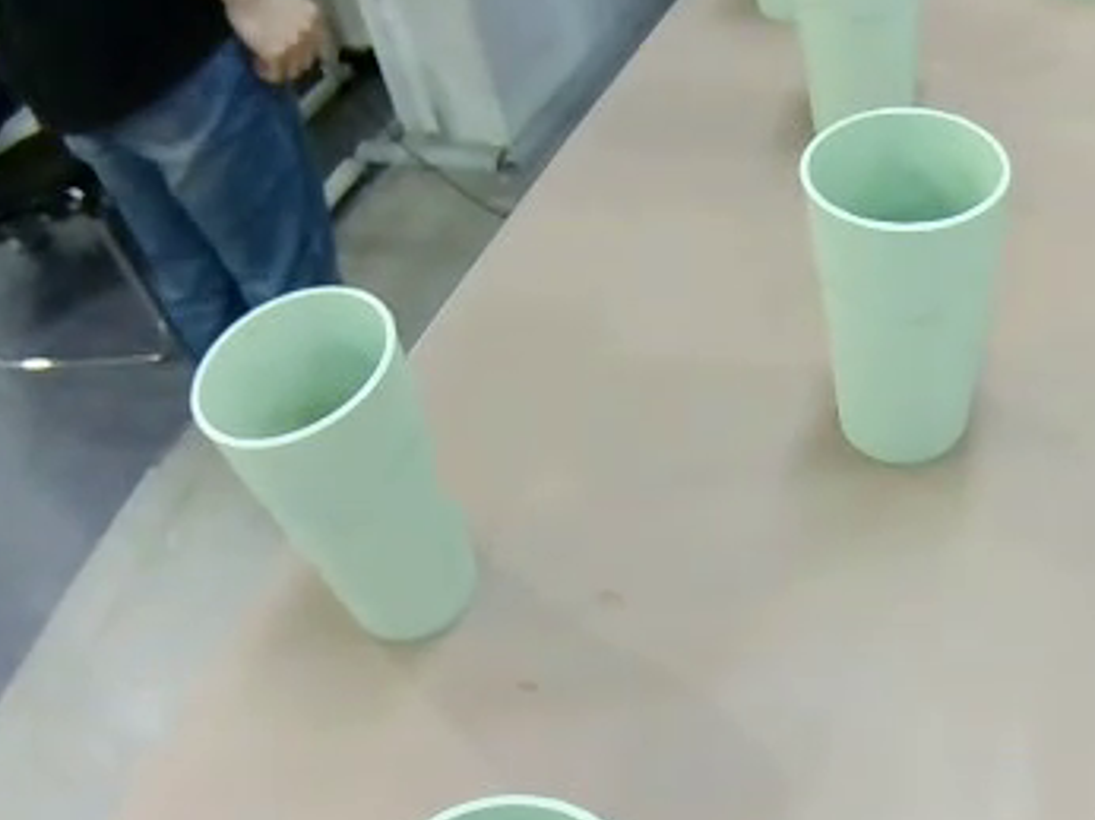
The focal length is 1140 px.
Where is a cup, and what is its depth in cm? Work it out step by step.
Position in the image: (327, 482)
Opposite edges: (259, 500), (427, 441)
Apparent span = sqrt((427 - 259)^2 + (500 - 441)^2) = 178 px
Actual span ≈ 7.4 cm
Distance from the camera = focal length * actual span / apparent span = 1140 * 7.4 / 178 = 47.4 cm
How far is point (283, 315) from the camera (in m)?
0.459
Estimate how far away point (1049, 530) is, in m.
0.536
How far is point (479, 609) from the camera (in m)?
0.552
